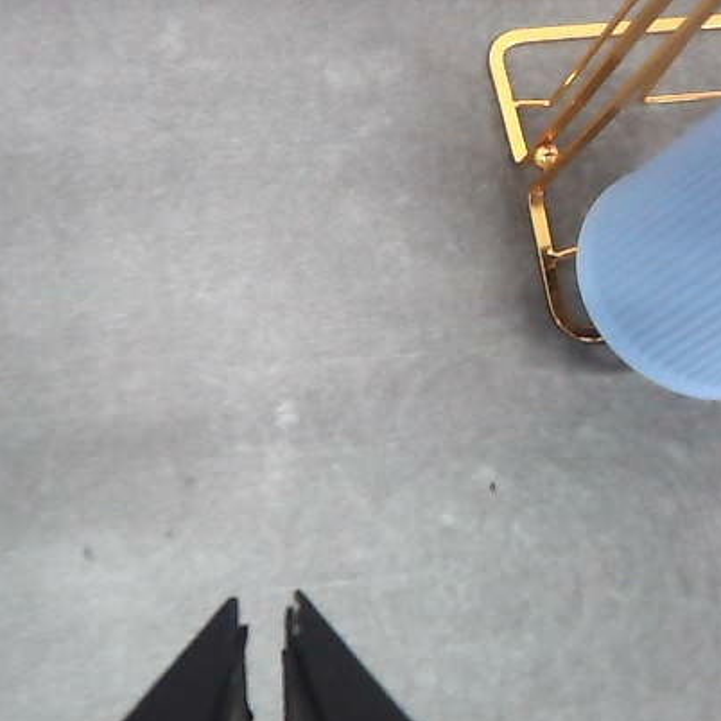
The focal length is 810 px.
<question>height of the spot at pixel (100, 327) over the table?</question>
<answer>0.0in</answer>
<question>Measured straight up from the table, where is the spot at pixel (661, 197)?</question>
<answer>3.1in</answer>
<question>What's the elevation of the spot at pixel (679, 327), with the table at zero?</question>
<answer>2.6in</answer>
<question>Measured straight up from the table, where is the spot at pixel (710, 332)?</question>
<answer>2.8in</answer>
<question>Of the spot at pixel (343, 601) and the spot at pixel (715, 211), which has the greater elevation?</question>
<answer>the spot at pixel (715, 211)</answer>
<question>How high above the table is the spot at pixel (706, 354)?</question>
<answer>2.6in</answer>
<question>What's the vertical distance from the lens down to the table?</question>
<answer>11.5in</answer>
